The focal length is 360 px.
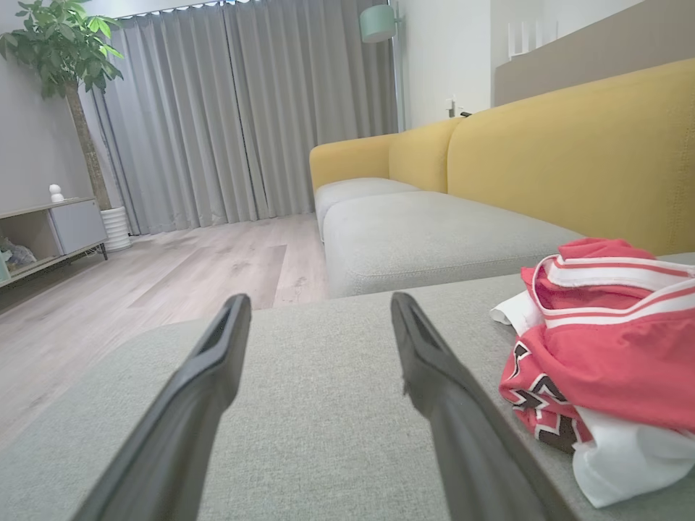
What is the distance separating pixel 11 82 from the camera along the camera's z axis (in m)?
2.316

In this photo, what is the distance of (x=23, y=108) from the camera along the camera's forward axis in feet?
7.895

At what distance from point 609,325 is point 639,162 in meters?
0.703

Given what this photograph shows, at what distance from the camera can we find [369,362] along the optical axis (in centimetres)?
33.2

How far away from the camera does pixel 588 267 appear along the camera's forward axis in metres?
0.269

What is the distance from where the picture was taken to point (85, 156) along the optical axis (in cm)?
284.5

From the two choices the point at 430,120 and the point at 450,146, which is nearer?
the point at 450,146

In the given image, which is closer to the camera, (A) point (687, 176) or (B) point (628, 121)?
(A) point (687, 176)

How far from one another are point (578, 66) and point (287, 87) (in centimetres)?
287.6

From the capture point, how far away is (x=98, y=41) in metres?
2.650

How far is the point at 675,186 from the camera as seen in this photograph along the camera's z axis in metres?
0.688

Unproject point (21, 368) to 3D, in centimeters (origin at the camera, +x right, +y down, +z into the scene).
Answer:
(-119.5, 39.6, 115.1)

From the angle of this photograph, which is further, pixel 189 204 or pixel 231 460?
pixel 189 204

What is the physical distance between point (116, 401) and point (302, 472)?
0.221m

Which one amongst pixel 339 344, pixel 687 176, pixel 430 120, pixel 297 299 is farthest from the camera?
pixel 430 120

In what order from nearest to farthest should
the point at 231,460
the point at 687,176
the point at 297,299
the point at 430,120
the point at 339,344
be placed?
the point at 231,460
the point at 339,344
the point at 687,176
the point at 297,299
the point at 430,120

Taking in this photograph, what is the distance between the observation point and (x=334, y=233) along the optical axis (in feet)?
3.810

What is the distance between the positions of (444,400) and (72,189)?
3.724 m

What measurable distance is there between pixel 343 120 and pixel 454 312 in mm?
3630

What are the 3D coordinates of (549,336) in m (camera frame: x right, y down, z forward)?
(0.142, 0.054, 0.256)

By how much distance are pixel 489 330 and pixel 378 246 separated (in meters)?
0.483

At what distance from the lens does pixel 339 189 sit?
2296mm

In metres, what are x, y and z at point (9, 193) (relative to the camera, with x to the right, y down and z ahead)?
(-2.319, -0.468, 2.192)
